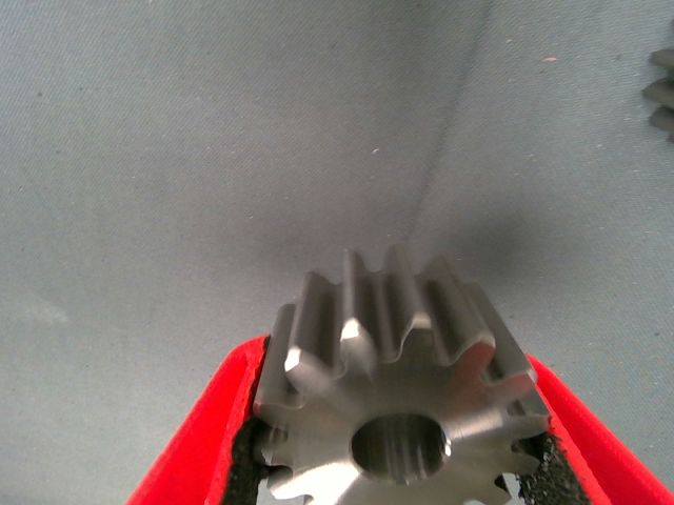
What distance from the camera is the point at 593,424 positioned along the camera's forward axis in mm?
68

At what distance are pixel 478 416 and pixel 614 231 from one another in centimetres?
9.9

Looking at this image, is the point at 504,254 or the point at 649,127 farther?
the point at 504,254

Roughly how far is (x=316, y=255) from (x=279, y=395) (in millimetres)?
80

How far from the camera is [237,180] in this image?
13.2 cm

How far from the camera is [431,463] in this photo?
0.234ft

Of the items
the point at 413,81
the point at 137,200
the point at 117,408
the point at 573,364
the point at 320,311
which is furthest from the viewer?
the point at 117,408

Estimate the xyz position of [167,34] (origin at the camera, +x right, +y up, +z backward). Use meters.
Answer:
(-0.048, 0.061, -0.111)

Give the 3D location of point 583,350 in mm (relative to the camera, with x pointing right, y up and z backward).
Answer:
(94, -37, -160)

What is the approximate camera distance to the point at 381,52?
11.0cm

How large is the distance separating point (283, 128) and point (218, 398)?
0.082m

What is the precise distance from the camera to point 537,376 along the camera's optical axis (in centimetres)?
7.8

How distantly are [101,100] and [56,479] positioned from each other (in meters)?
0.233

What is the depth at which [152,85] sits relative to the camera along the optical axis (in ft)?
0.389

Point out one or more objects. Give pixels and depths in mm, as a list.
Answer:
- larger gear [400, 390]: 66 mm

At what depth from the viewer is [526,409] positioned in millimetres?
68

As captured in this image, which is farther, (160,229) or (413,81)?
(160,229)

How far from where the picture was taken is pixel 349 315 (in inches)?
2.64
